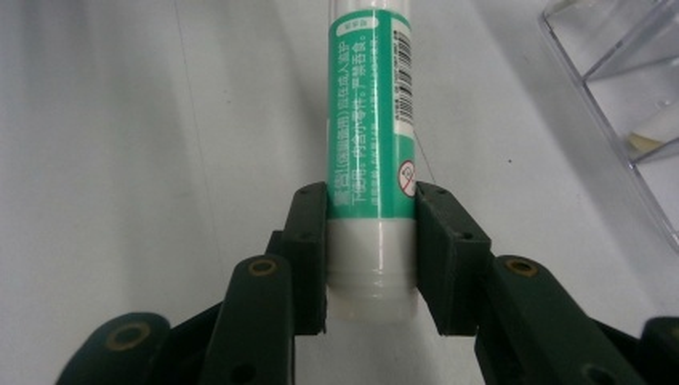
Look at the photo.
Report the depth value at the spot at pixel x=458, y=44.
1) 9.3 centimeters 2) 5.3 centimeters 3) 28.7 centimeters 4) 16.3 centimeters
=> 4) 16.3 centimeters
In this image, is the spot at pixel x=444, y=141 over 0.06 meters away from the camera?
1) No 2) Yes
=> 2) Yes
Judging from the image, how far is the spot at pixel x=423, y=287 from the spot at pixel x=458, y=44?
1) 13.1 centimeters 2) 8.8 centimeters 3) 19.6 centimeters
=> 1) 13.1 centimeters
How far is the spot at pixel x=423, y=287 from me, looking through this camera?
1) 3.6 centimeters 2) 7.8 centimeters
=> 2) 7.8 centimeters
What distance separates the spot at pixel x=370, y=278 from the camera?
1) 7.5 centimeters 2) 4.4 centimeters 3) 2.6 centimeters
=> 1) 7.5 centimeters
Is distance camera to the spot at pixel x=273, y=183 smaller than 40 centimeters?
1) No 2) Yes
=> 2) Yes
